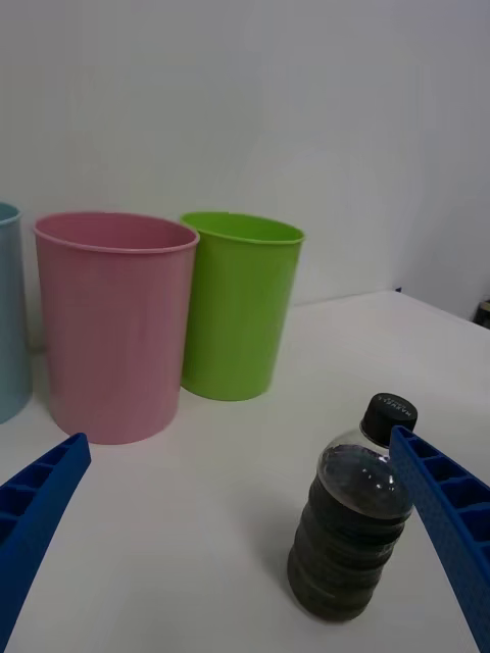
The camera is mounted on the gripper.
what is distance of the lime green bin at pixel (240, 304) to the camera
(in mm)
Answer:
478 millimeters
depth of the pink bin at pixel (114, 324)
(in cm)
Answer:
37.3 centimeters
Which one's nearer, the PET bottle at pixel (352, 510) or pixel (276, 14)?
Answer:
The PET bottle at pixel (352, 510)
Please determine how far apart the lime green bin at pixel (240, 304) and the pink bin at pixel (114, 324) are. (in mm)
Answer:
159 millimeters
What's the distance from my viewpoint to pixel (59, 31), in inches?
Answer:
18.0 inches
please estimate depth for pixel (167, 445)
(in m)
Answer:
0.452 meters
